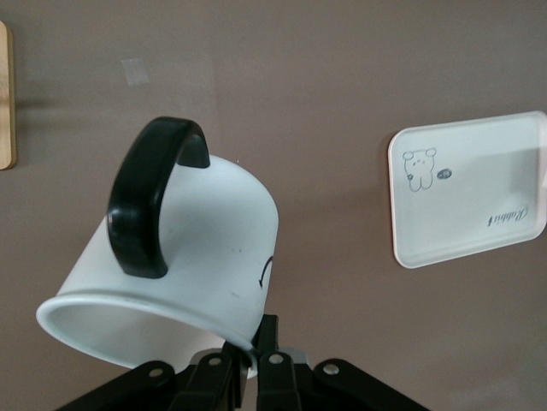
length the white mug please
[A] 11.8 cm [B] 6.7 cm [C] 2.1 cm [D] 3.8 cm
A

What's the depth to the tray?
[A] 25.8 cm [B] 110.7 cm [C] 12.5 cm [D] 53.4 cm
D

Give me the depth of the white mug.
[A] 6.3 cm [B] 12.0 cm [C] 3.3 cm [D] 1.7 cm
B

